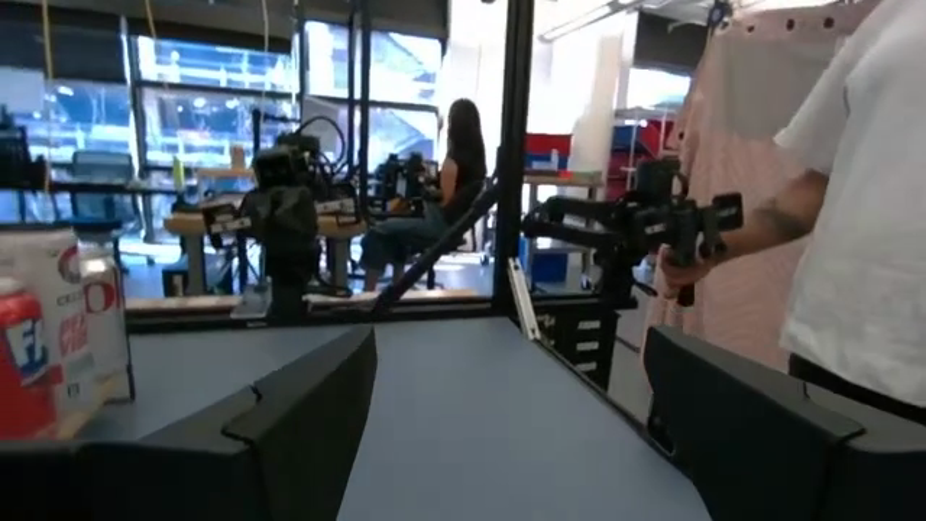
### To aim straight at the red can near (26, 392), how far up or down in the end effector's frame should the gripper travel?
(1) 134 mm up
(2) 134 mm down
(2) 134 mm down

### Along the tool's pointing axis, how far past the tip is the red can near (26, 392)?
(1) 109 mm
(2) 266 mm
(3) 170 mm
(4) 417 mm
(3) 170 mm

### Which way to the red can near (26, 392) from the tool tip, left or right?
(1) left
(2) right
(1) left

